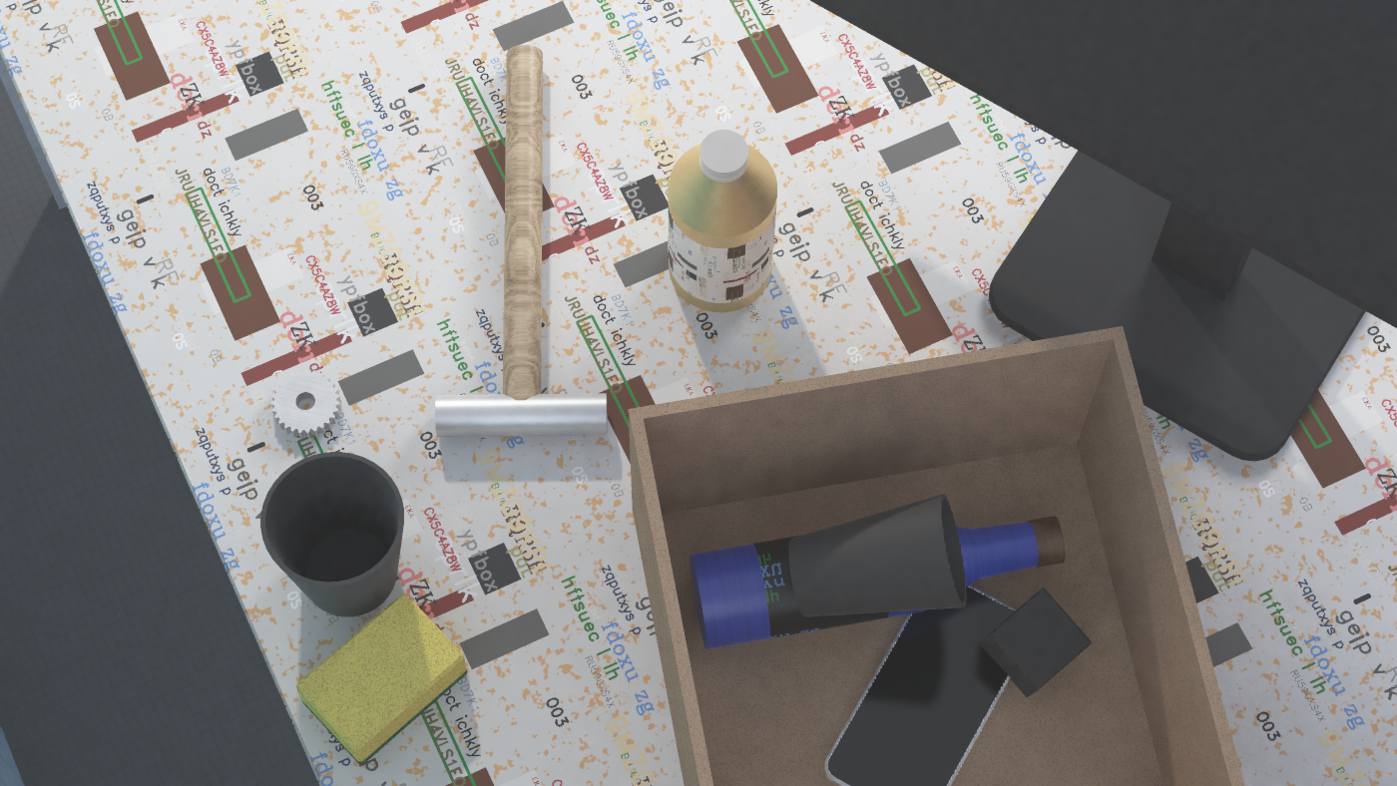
point <754, 541> depth (from camera) = 182 cm
Euclidean the sponge located at <382, 678>–the monitor located at <1232, 166> = 61 cm
the sponge located at <382, 678> distance from viewpoint = 174 cm
the monitor located at <1232, 166> camera distance = 171 cm
distance from camera to point <696, 462> = 175 cm
estimated depth of the cup located at <336, 531> = 181 cm
estimated 3D distance, point <1370, 47> to the gear located at <311, 416> = 72 cm
shallower of point <113, 397> and the gear located at <311, 416> = the gear located at <311, 416>
